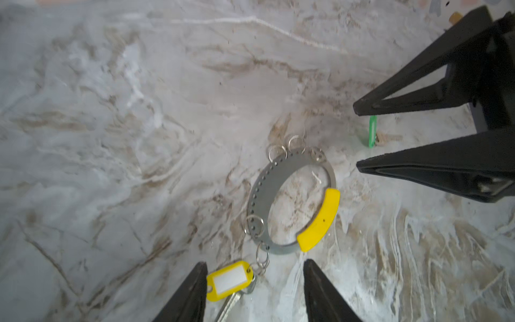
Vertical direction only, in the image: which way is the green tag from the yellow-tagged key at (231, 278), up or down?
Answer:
Up.
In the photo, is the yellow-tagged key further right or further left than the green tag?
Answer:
Left.
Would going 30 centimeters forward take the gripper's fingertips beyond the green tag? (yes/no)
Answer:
Yes.
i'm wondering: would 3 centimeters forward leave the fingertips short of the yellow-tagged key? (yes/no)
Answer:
Yes.
